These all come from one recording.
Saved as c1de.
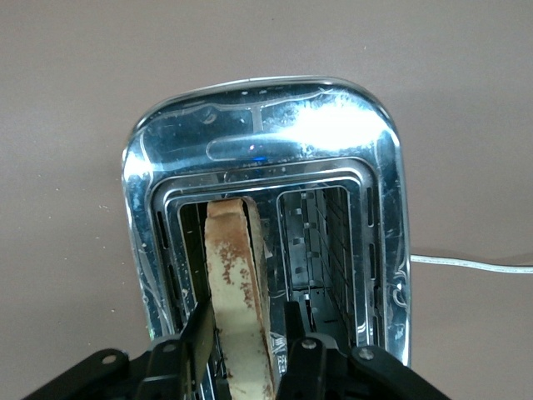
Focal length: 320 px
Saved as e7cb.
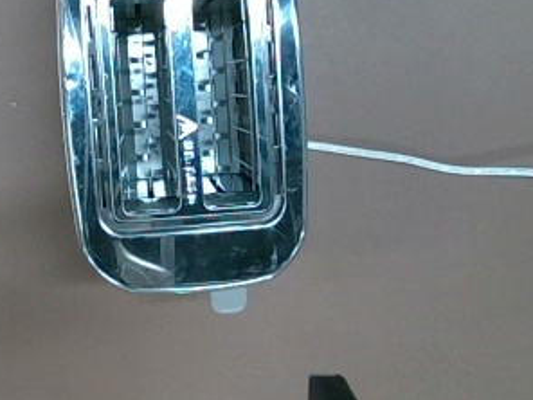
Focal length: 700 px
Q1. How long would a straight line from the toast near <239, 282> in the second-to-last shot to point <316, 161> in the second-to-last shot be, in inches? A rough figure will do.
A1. Looks like 3 inches.

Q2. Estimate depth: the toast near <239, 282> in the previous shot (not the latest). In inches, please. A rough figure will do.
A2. That's 5 inches.

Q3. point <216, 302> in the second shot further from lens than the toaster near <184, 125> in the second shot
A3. yes

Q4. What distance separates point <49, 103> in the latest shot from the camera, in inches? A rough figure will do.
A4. Its depth is about 23 inches.

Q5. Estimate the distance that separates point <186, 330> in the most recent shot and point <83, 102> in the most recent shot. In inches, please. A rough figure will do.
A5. Close to 11 inches.

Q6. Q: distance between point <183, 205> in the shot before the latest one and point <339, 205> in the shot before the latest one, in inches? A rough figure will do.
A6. Somewhere around 3 inches.

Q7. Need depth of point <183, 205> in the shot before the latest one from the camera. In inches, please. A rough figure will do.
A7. Somewhere near 7 inches.

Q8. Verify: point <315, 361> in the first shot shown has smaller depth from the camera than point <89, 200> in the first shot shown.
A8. yes

